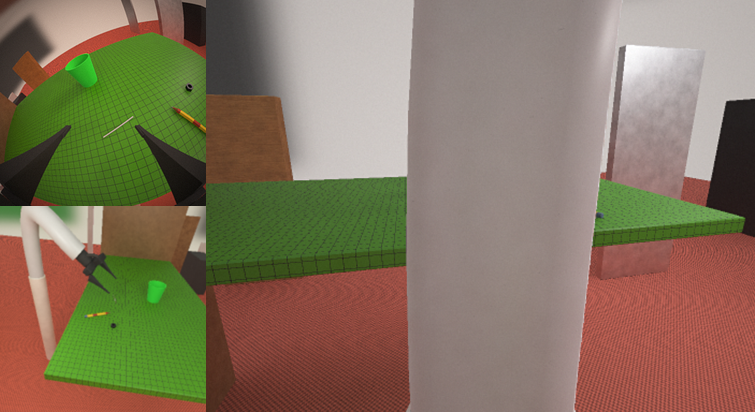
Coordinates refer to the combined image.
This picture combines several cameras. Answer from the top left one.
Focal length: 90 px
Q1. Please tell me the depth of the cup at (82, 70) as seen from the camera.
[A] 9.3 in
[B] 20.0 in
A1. A

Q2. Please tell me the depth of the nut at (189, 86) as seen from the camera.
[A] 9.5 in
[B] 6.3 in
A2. B

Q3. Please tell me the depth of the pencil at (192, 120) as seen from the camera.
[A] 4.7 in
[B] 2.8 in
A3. A

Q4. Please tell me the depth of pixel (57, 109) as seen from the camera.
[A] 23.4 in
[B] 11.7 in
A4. B

